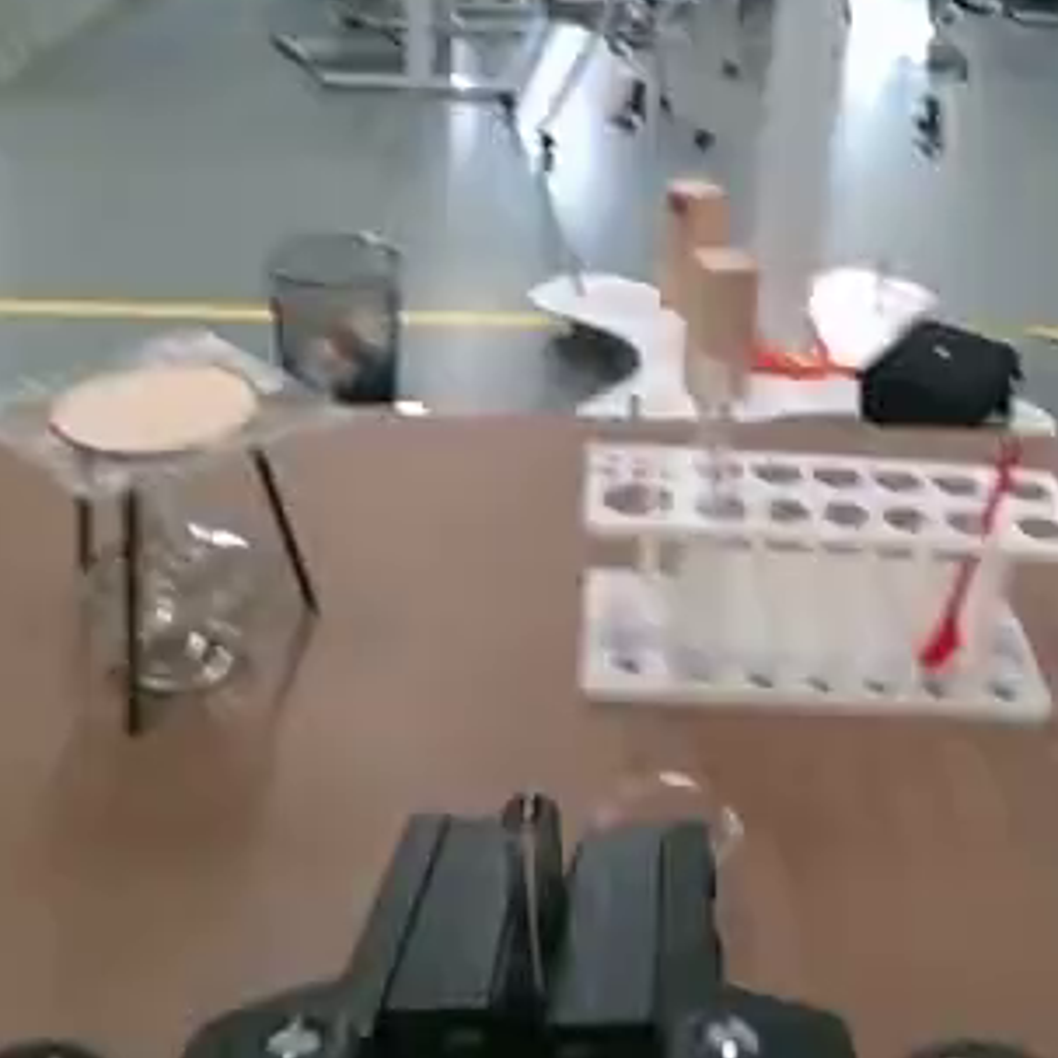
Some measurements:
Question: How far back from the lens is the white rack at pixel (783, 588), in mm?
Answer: 614 millimetres.

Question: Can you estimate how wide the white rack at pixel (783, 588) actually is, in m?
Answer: 0.118 metres.

